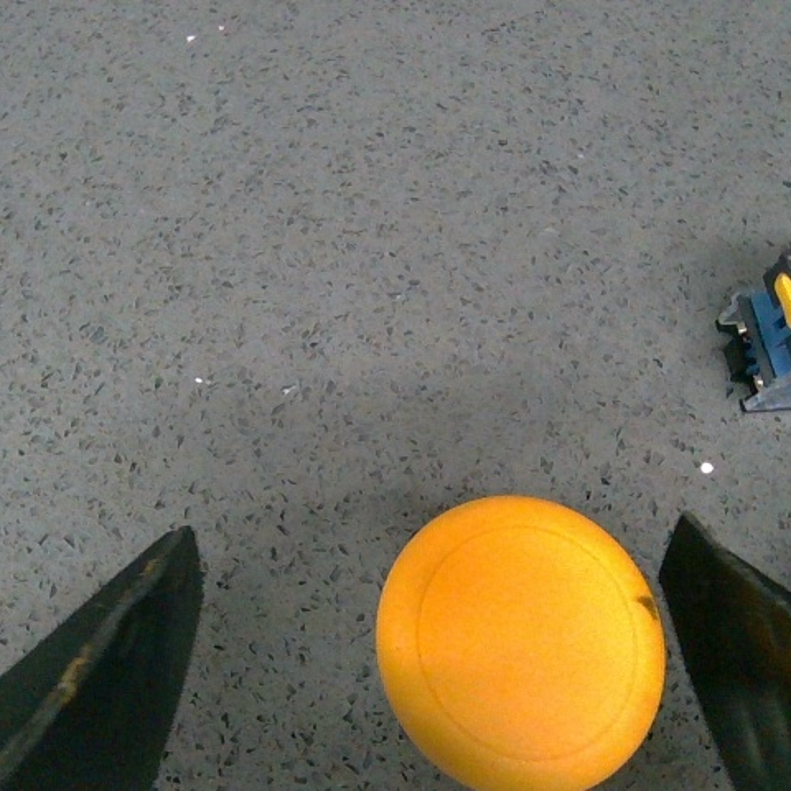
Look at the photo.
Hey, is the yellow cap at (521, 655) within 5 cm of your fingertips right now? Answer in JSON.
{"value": true}
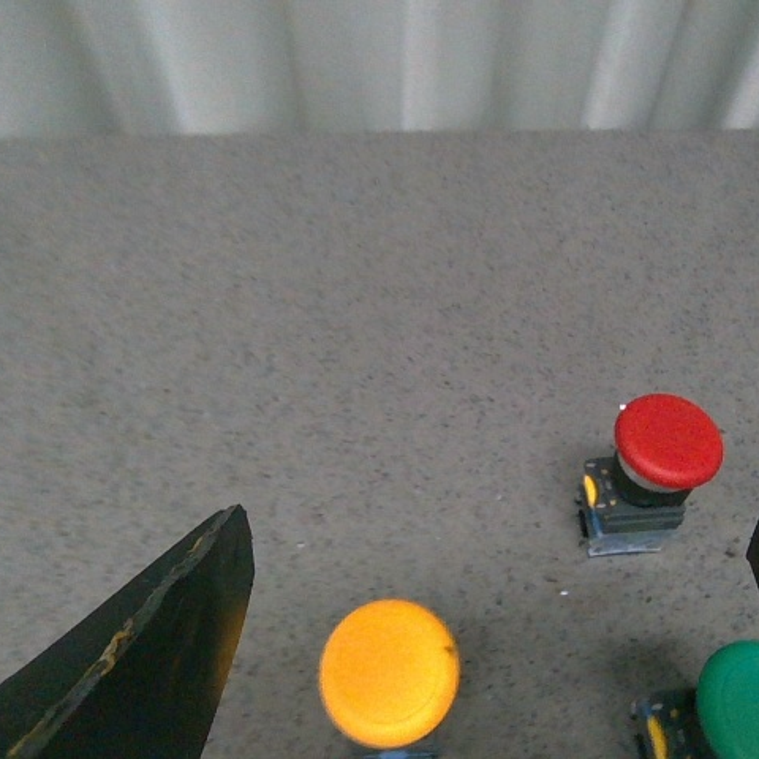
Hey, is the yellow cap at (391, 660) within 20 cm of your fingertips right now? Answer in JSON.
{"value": true}
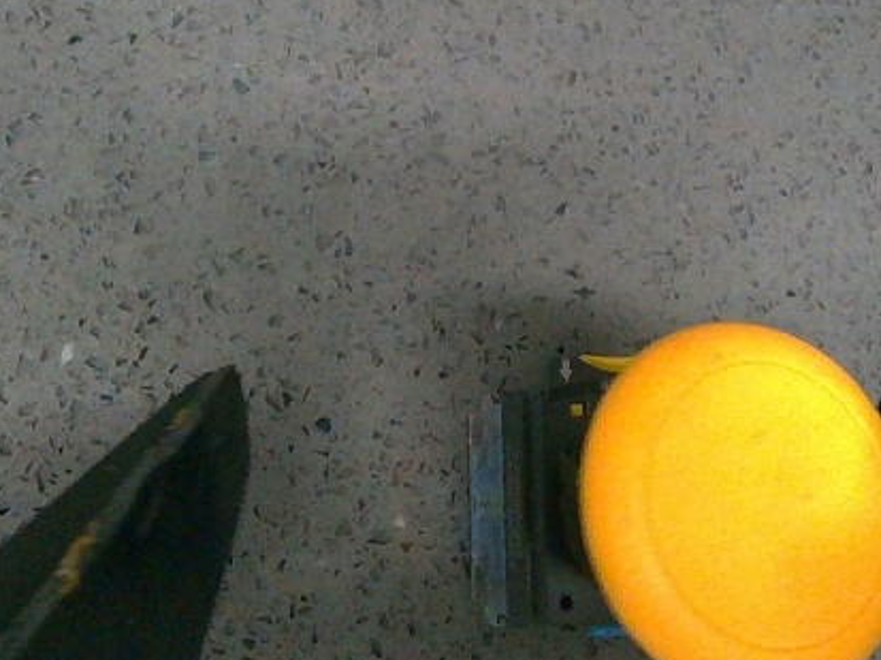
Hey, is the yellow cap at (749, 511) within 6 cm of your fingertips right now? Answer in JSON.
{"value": true}
